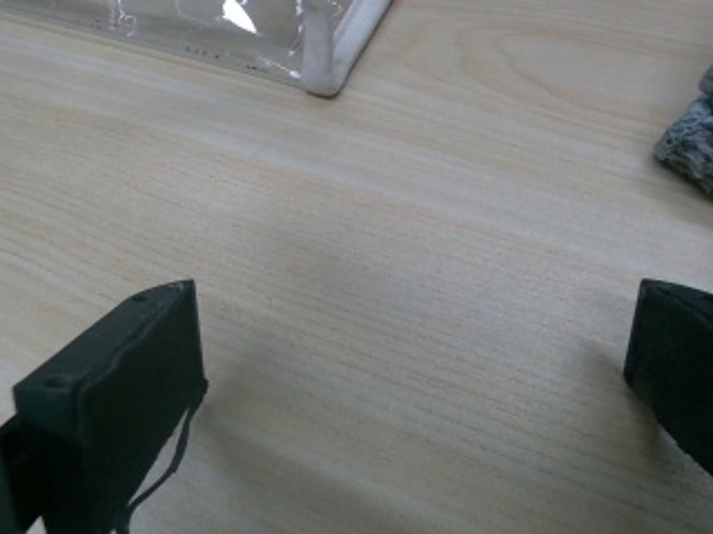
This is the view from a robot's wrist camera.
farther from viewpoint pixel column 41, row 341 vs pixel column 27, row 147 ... pixel column 27, row 147
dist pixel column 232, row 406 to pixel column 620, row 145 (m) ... 0.118
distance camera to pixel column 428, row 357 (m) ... 0.105
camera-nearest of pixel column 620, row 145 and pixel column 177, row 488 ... pixel column 177, row 488
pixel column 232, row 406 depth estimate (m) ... 0.103
